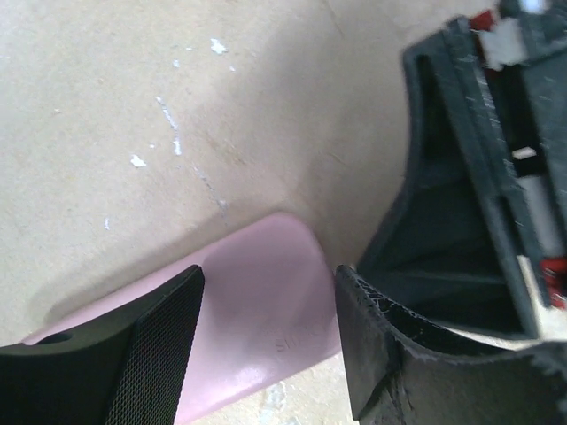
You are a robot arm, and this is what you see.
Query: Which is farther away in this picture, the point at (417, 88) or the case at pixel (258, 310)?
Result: The more distant is the case at pixel (258, 310).
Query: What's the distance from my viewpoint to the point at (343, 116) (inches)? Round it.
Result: I'd estimate 7 inches.
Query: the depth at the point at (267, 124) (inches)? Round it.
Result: Around 7 inches.
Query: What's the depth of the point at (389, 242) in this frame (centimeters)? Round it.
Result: I'd say 13 centimeters.
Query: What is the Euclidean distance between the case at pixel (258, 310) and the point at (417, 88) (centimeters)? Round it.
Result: Around 11 centimeters.
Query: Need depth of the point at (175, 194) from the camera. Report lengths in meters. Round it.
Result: Its depth is about 0.18 meters.
